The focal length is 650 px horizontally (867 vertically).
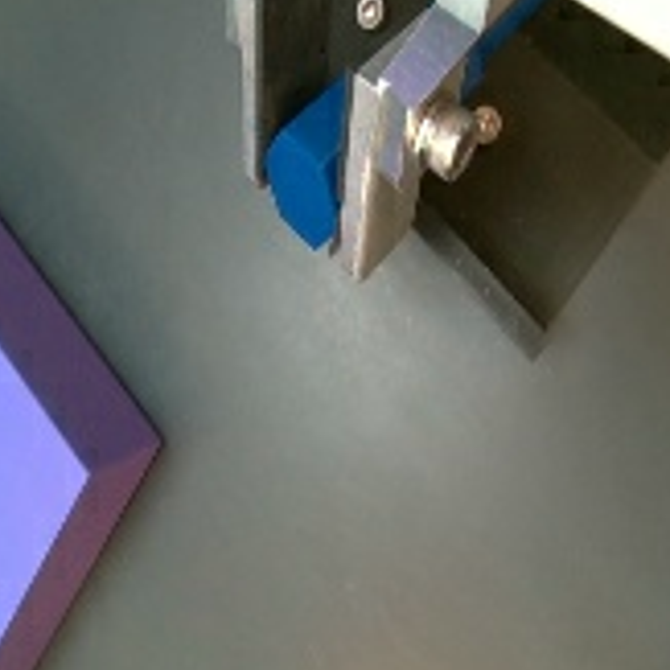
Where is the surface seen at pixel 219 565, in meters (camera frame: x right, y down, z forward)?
(-0.048, 0.071, 0.264)

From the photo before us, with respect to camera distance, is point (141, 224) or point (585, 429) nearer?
point (585, 429)

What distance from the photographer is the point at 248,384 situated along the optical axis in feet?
0.843

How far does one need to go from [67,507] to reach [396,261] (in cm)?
13.5

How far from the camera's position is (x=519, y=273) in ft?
0.726

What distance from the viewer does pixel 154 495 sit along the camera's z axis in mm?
271

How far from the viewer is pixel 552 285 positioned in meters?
0.219

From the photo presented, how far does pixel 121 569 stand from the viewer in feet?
0.910

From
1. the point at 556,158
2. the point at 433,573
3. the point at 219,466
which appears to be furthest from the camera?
the point at 219,466

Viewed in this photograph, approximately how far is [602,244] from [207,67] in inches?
6.11

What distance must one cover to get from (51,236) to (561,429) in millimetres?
219

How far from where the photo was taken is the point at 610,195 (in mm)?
212

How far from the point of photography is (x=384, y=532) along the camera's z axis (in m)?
0.245

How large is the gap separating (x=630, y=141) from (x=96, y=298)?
0.692 ft

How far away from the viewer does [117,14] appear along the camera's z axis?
0.265 metres

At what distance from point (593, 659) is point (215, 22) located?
0.225 metres

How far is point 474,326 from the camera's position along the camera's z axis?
23.3 centimetres

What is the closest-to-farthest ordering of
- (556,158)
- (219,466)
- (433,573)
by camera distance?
(556,158), (433,573), (219,466)

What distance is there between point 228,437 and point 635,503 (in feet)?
0.487

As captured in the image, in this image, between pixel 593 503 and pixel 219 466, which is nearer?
pixel 593 503

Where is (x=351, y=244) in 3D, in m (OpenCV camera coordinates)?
(0.003, -0.015, 0.139)

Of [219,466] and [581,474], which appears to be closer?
[581,474]

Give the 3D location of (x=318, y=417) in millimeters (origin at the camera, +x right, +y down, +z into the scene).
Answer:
(-7, 24, 250)
